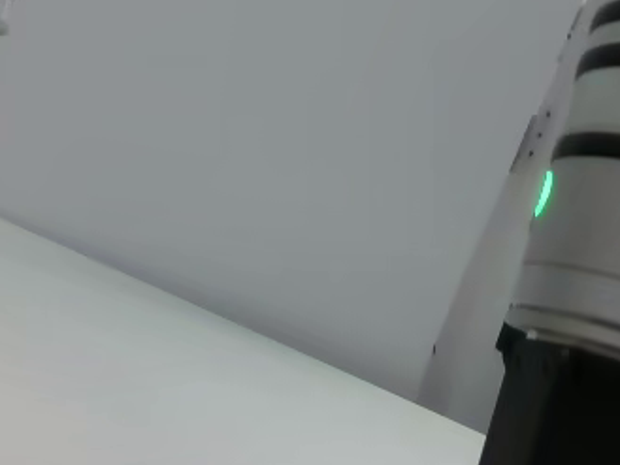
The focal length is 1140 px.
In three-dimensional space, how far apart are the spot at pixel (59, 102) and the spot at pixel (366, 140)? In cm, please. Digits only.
23.3
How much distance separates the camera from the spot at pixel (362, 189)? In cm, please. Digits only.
85.2
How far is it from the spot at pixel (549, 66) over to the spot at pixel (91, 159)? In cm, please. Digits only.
34.0
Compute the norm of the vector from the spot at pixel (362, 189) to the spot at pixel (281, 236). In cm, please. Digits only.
7.0
